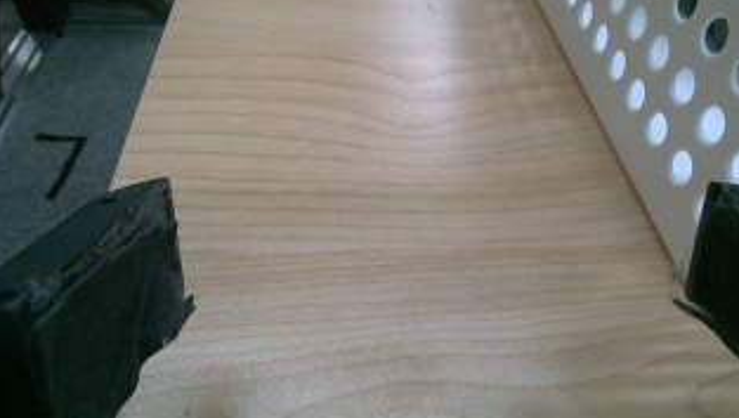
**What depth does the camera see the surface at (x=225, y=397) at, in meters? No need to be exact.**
0.11 meters

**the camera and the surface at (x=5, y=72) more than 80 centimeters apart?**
yes

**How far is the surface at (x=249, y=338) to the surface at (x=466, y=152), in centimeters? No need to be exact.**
9 centimeters

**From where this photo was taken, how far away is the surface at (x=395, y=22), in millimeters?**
206 millimeters

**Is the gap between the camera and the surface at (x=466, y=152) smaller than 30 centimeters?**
yes

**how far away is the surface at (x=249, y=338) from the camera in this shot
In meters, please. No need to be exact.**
0.12 meters

